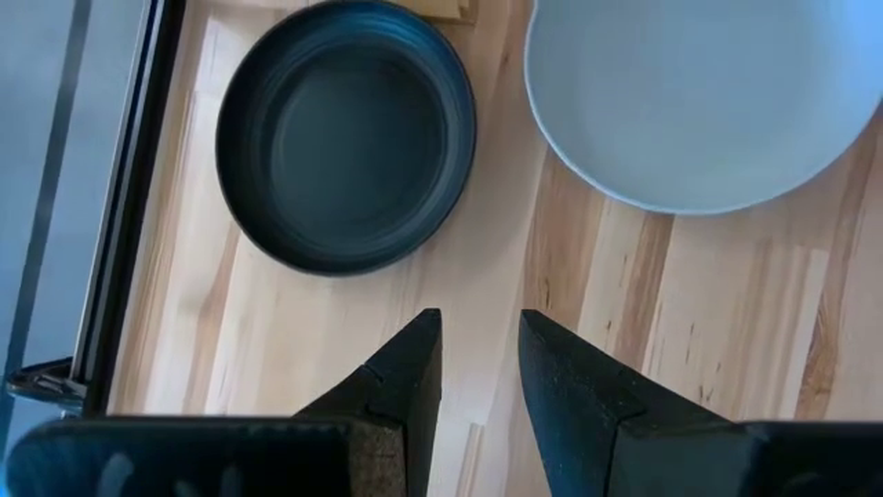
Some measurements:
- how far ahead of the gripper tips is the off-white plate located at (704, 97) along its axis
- 0.201 m
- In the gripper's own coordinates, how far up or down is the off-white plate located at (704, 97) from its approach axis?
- 0.052 m up
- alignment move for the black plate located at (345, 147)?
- 0.085 m to the left / 0.016 m up
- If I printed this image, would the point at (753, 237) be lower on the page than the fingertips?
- no
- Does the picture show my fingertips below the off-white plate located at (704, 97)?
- yes
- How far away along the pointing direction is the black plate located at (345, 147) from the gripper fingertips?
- 0.241 m
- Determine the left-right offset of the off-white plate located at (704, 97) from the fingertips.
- 0.153 m to the right
